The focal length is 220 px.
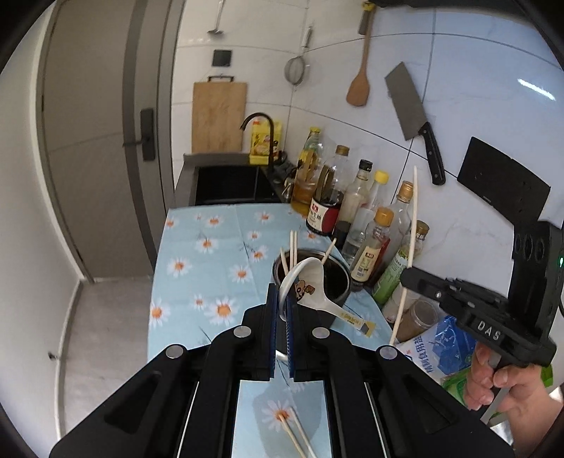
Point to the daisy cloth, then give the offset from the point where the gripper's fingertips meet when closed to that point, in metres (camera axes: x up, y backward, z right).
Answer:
[212,247], offset (0.006, -0.399, -0.180)

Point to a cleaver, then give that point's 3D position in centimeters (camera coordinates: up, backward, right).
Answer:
(412, 116), at (25.0, -34.7, 27.2)

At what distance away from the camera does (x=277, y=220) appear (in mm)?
670

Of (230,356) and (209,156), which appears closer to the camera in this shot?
(230,356)

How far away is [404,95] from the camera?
0.35m

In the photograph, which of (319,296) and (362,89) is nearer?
(319,296)

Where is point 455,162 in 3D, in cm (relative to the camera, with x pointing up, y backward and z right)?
(13.4, -28.7, 31.4)

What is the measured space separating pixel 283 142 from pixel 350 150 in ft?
1.96

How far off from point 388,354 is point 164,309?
416 mm

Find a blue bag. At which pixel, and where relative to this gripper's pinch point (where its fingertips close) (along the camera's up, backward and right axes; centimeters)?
(444,349), offset (-16.1, -13.0, 27.9)

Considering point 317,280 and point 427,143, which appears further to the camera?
point 427,143

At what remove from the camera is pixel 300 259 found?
310mm

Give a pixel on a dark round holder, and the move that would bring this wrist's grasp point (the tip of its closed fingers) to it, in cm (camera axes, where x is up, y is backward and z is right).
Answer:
(344,292), offset (-3.7, -13.0, 7.7)

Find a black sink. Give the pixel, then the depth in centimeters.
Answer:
(226, 183), 106.0 centimeters

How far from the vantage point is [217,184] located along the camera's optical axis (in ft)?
3.43

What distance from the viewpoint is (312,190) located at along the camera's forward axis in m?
0.66

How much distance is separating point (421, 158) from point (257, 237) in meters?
0.45

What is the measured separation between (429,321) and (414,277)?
0.26m

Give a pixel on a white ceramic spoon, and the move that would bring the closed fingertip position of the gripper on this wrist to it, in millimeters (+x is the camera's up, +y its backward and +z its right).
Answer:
(310, 278), offset (6, -14, 19)

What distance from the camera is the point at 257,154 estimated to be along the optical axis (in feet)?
3.41

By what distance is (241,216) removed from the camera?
0.66 metres

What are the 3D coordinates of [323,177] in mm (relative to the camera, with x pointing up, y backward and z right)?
(154, -548, 104)

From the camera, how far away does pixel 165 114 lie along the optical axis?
827 mm
